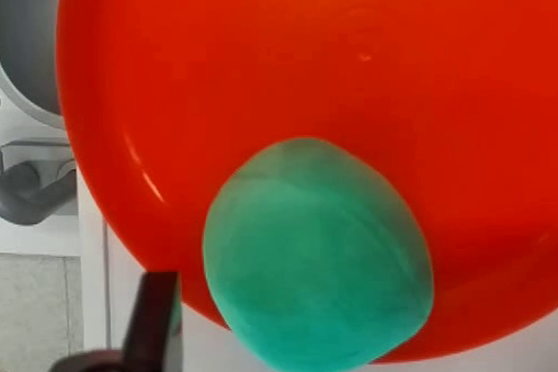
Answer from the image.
Prompt: If you had to point to where the orange plate located at (467, 68) is, would you point left or right of centre?
A. left
B. right
Response: B

Prompt: If the orange plate located at (467, 68) were slid sideways to the nearer side edge of the photo, which edge would it reach, left or right?
A. left
B. right
Response: B

